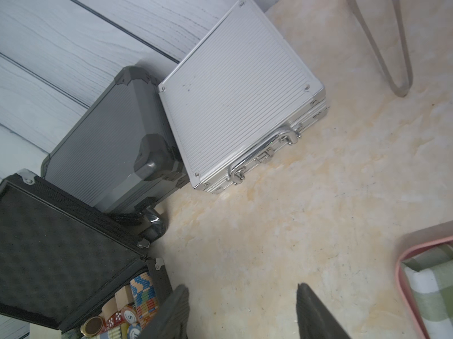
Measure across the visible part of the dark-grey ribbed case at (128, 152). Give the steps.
True span ≈ 22.6 cm
Endpoints: (84, 115), (174, 191)
Apparent span = √((174 - 84)² + (191 - 115)²) = 118 px
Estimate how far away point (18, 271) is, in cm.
27.6
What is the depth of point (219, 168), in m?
0.261
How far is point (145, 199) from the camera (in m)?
0.327
